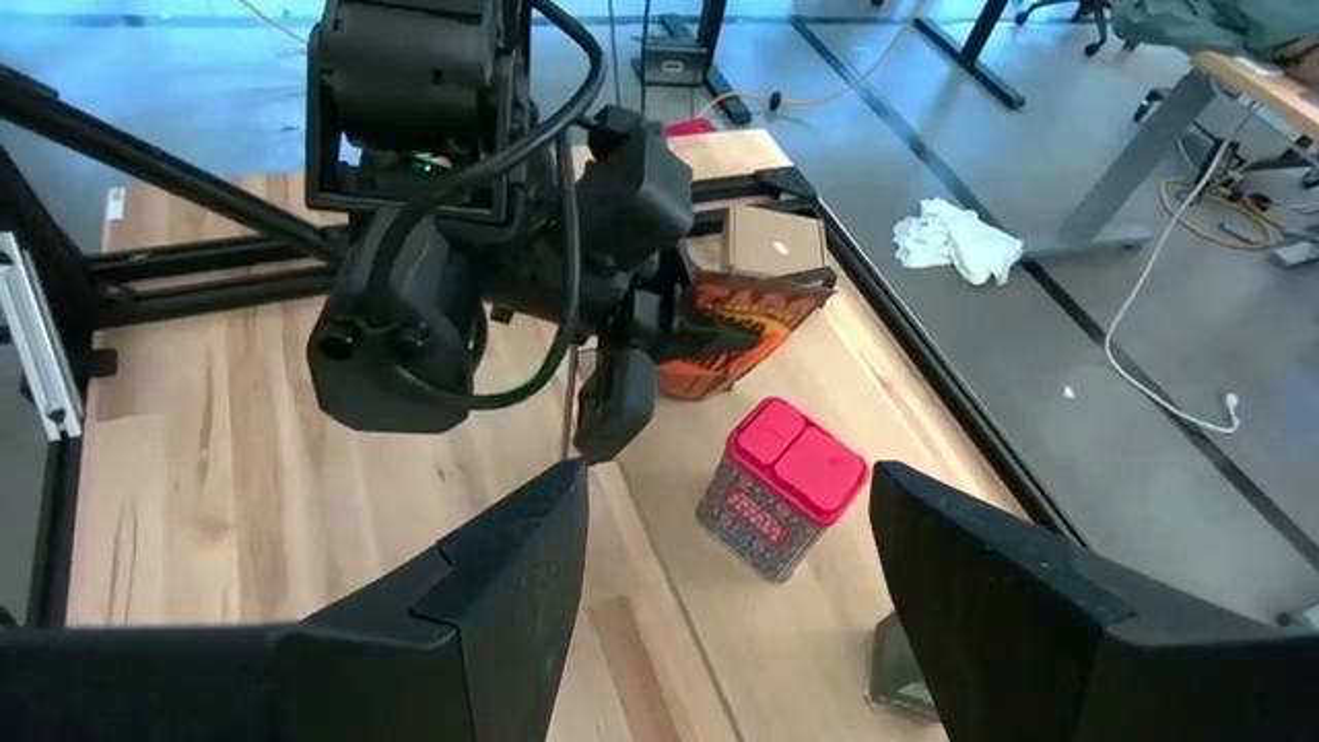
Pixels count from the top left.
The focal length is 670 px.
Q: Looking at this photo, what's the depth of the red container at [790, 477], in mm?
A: 318 mm.
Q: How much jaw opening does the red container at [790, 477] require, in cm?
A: 5.8 cm.
